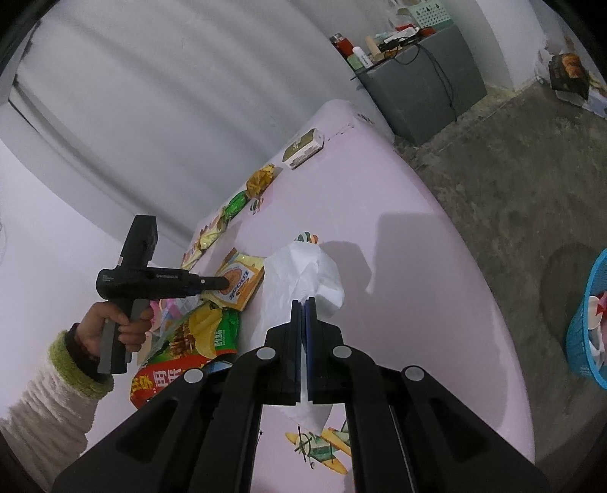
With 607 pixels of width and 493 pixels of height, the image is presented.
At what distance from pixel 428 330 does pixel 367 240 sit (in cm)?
9.9

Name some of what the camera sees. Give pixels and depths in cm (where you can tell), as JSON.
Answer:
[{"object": "blue basket", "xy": [591, 326]}, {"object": "crumpled white plastic bag", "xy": [303, 273], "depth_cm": 14.1}]

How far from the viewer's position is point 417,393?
0.055 metres

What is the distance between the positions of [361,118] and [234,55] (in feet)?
2.360

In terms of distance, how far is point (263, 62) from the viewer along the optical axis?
27.92 inches

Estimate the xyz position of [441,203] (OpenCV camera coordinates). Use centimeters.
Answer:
(47.6, -15.9, 68.1)

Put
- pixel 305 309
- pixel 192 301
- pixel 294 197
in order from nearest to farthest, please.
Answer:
pixel 305 309 → pixel 294 197 → pixel 192 301

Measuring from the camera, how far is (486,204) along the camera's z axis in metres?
0.549

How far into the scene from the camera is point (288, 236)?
11.62 inches

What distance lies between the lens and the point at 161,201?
111.4 centimetres

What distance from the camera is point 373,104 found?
87.1 cm

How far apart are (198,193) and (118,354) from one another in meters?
1.057

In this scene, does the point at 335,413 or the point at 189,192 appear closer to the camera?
the point at 335,413

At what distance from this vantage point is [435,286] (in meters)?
0.136

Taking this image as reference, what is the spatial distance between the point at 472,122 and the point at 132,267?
1219mm

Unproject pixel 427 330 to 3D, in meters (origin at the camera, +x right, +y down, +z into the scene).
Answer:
(0.079, 0.051, 0.125)

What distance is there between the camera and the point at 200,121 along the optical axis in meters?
0.869

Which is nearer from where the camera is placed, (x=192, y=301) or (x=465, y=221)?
(x=192, y=301)
